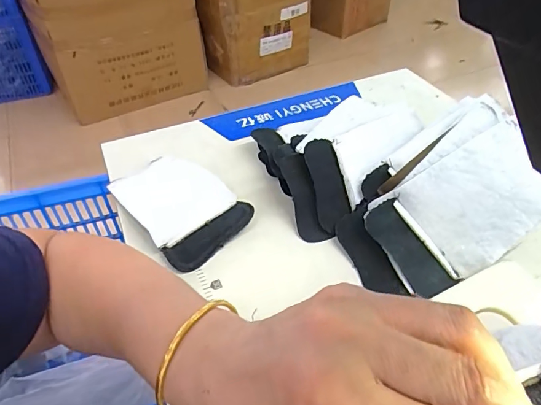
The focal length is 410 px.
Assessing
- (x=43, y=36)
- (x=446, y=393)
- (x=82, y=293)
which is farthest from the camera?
(x=43, y=36)

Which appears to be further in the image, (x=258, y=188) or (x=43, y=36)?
(x=43, y=36)

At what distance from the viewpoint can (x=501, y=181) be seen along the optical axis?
1.313 feet

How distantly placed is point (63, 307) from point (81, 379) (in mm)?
542

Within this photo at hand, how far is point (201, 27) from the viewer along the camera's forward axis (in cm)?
206.9

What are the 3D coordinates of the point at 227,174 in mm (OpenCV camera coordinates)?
(-56, -36, 528)

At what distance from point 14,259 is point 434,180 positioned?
36.6 centimetres

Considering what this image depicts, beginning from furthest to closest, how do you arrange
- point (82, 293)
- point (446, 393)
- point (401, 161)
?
point (401, 161) > point (82, 293) > point (446, 393)

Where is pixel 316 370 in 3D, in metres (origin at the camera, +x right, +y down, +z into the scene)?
(0.014, 0.052, 0.127)

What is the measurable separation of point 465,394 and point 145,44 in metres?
1.981

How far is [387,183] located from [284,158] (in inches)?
4.68

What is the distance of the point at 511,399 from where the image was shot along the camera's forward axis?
131mm

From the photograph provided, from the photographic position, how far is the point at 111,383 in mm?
716

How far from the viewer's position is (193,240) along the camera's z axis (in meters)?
0.446

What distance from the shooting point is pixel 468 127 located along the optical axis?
0.428m

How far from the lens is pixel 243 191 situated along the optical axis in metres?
0.509

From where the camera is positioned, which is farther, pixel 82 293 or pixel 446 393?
pixel 82 293

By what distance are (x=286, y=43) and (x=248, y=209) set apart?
2.069 meters

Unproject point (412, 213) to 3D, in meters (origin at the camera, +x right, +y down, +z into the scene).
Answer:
(0.145, 0.012, 0.418)

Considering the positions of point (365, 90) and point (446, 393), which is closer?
point (446, 393)

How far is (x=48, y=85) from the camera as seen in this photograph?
2.085m

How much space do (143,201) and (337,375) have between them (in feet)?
1.337

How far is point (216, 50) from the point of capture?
2.163 metres
